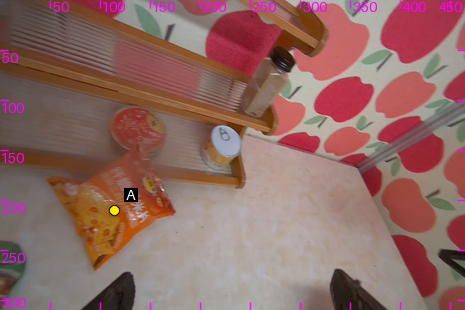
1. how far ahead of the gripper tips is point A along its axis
About 6 inches.
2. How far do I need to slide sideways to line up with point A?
Left by 6 inches.
